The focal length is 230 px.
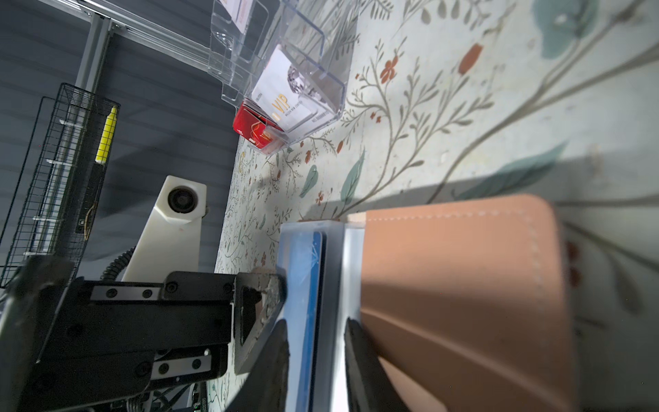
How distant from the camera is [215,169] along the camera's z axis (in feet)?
2.327

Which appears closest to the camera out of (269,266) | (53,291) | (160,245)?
(53,291)

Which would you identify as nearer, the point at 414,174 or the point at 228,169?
the point at 414,174

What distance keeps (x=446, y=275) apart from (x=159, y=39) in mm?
858

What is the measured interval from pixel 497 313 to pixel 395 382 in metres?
0.038

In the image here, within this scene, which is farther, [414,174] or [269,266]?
[269,266]

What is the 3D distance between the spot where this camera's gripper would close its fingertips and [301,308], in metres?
0.020

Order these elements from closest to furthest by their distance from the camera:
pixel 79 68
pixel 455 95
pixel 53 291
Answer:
1. pixel 455 95
2. pixel 53 291
3. pixel 79 68

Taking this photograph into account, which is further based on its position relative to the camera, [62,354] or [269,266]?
[269,266]

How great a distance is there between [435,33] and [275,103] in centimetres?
13.5

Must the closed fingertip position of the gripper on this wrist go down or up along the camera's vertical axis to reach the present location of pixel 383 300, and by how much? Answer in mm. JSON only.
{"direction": "up", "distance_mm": 18}

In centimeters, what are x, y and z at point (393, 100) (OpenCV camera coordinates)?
(3.9, -4.9, 11.9)

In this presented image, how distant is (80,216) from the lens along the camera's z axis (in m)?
0.463

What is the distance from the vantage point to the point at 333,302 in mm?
106

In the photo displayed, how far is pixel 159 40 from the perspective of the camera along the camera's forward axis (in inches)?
25.06

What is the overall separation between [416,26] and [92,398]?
0.790 feet

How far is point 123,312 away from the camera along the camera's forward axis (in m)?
0.148

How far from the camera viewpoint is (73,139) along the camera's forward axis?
55.2 cm

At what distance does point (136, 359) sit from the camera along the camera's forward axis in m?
0.137

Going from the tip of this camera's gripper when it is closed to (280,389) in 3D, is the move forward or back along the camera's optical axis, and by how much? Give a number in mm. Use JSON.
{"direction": "back", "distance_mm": 17}

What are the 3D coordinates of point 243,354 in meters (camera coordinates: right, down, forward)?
(-0.049, 0.096, 0.154)

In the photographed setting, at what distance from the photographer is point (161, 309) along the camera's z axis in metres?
0.160

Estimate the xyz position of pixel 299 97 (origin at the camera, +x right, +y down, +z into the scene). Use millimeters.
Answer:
(-13, -67, 160)

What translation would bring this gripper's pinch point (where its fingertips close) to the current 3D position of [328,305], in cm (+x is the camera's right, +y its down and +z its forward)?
(0.6, -0.6, 1.1)

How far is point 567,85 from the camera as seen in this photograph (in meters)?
0.060

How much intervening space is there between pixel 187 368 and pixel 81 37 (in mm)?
802

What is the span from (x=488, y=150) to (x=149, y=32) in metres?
0.852
